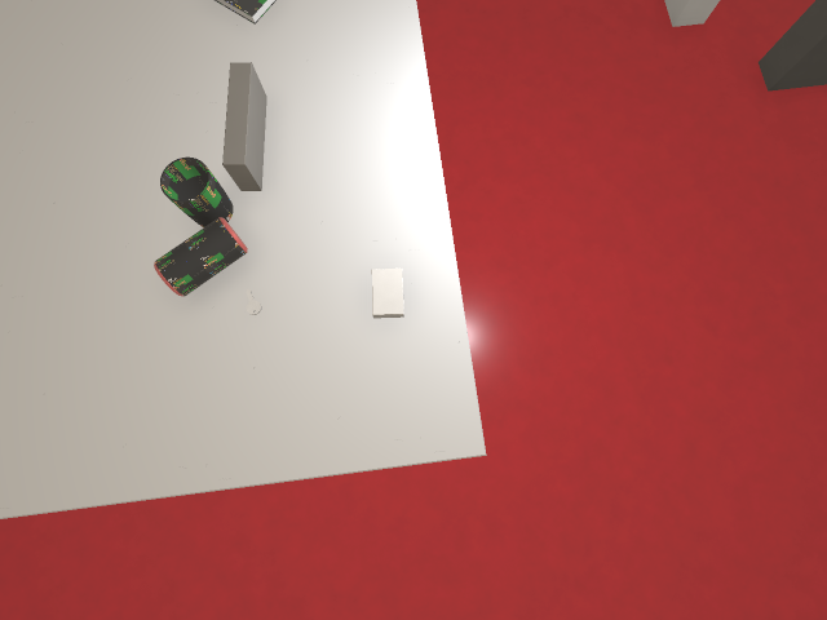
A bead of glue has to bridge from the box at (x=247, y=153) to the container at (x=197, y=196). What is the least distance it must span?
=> approximately 20 mm
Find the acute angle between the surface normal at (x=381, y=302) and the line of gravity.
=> approximately 0°
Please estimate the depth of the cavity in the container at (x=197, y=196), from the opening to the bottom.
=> approximately 101 mm
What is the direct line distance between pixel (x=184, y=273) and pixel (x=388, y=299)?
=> approximately 299 mm
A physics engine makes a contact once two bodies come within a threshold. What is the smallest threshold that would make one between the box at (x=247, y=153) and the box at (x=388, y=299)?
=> approximately 234 mm
